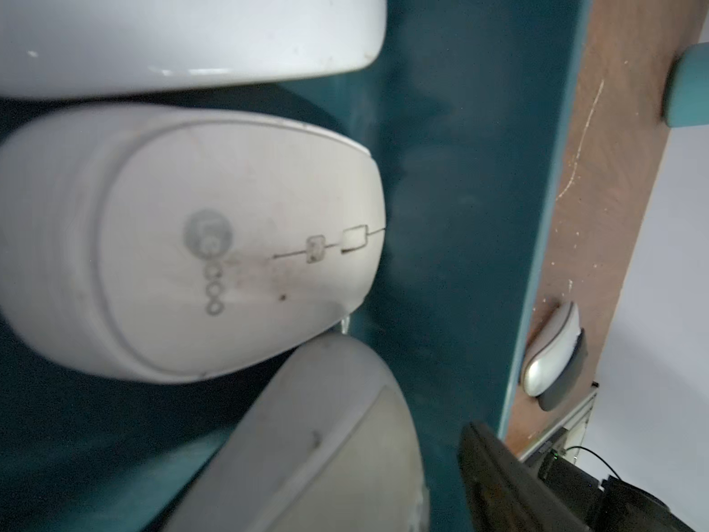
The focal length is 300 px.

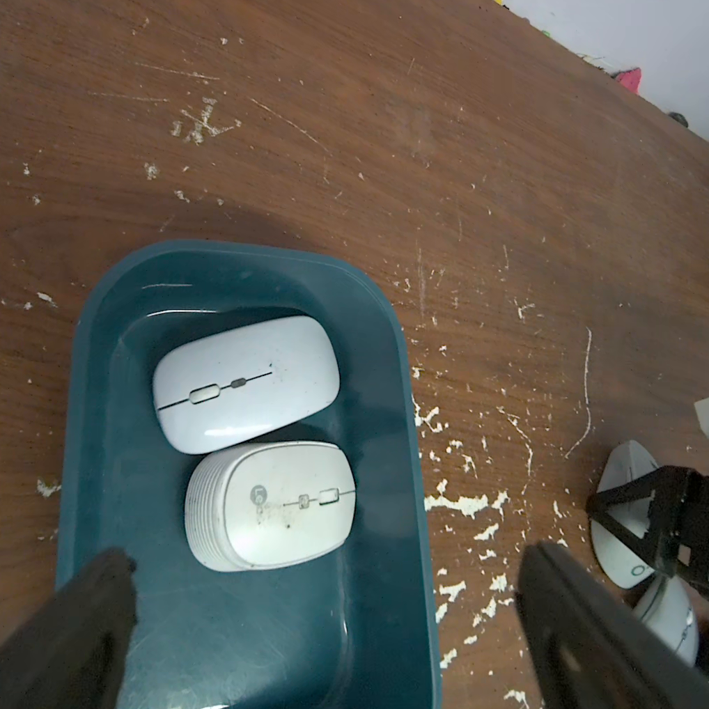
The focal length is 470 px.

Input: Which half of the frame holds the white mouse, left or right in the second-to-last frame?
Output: left
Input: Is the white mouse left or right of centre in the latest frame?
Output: left
